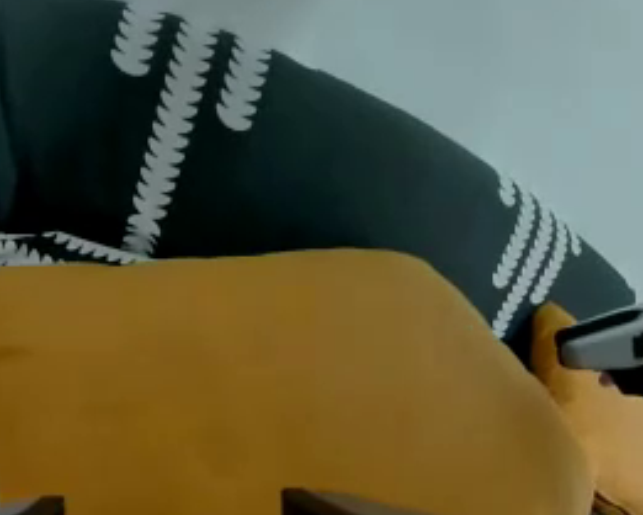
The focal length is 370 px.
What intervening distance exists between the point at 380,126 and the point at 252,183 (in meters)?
0.19

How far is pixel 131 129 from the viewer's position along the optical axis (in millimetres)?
385

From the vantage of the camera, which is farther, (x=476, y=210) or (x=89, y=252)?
(x=476, y=210)

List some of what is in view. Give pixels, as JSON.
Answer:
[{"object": "cushion", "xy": [282, 412]}]

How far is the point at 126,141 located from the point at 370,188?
0.32 m

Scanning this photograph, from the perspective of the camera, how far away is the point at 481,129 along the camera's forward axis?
2.112 ft

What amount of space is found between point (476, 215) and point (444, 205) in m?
0.07

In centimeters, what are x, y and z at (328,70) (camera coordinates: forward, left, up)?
(52.0, -2.2, 25.7)

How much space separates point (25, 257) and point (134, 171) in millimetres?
164

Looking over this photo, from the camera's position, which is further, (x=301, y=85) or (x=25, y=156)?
(x=301, y=85)

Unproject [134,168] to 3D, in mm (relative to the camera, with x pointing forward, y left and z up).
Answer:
(400, 211, 112)

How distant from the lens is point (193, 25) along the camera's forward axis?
1.314 feet

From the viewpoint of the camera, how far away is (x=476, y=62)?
58.3 centimetres

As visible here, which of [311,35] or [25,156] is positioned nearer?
[25,156]

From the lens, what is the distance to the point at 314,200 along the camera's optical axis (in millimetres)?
507

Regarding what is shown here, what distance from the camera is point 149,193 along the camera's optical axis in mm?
417

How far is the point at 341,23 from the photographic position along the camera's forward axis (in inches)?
19.45

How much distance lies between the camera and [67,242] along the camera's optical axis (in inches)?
14.60
